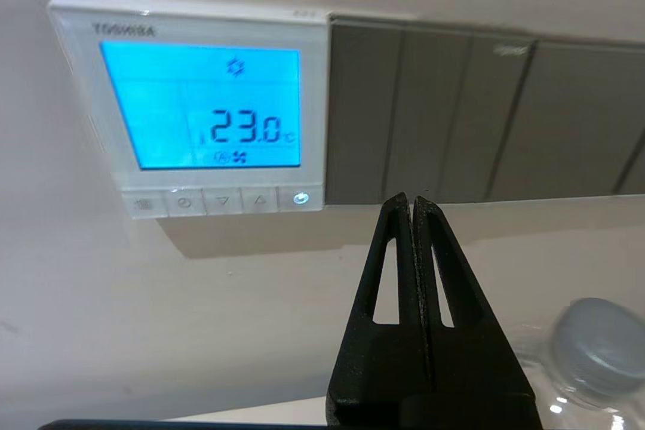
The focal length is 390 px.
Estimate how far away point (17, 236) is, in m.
0.185
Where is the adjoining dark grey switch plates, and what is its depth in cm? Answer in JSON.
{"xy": [522, 120], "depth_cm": 18.3}
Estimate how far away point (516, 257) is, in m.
0.271
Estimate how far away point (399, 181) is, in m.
0.189
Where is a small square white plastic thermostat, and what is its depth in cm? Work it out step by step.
Pixel: (186, 110)
Opposite edges: (84, 109), (326, 109)
Apparent span = 326 − 84 = 242 px
Actual span ≈ 8.8 cm
Distance from the camera = focal length × actual span ÷ apparent span = 390 × 8.8 ÷ 242 = 14.2 cm
